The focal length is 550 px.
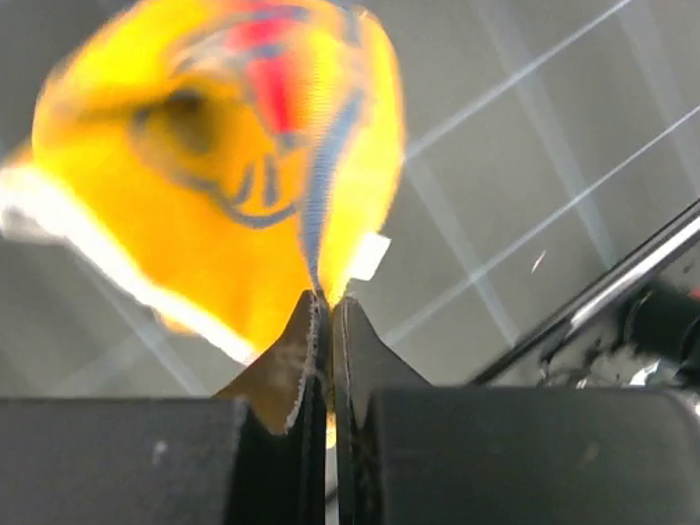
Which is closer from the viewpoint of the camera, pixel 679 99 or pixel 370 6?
pixel 370 6

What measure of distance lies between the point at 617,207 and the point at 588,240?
0.037 metres

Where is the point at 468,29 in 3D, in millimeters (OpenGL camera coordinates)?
(83, 162, -372)

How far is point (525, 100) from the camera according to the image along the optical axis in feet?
1.301

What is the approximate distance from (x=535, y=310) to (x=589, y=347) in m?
0.058

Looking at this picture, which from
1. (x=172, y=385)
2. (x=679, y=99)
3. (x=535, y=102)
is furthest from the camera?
(x=679, y=99)

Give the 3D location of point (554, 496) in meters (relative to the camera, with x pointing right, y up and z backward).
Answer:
(0.011, -0.013, -0.031)

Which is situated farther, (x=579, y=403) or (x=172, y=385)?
(x=172, y=385)

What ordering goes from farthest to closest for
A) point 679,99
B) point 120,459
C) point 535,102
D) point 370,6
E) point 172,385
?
point 679,99 → point 535,102 → point 172,385 → point 370,6 → point 120,459

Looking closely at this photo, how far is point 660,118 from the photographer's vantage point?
17.04 inches

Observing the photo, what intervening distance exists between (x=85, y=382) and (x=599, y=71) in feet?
1.406

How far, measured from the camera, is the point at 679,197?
456 millimetres

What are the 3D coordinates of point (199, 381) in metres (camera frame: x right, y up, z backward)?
(-0.104, -0.081, -0.377)

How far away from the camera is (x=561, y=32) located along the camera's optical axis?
391 millimetres

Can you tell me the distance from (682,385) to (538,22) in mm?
276

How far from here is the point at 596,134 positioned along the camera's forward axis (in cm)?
42.0

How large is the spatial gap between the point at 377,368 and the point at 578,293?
402 mm

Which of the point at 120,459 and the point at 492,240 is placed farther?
the point at 492,240

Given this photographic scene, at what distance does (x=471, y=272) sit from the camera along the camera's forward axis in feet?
1.367

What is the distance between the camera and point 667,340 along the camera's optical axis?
410mm

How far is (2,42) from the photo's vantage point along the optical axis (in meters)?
0.298

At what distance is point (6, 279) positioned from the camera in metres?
0.328
